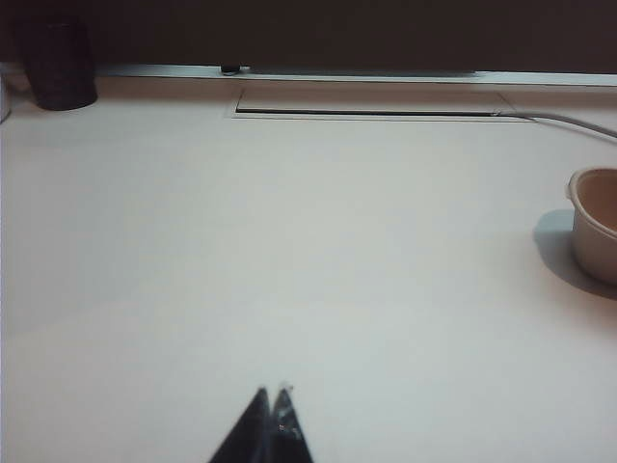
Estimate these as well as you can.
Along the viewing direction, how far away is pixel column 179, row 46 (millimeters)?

The camera is 619 mm from pixel column 179, row 46.

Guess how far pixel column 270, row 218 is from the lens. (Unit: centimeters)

About 36.6 cm from the camera.

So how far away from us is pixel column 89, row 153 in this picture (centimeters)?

Maybe 44.6 cm.

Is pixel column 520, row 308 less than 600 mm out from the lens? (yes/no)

Yes.

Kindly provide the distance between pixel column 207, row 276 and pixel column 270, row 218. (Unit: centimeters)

They're about 8.2 cm apart.

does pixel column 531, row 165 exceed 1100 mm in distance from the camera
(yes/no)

No.

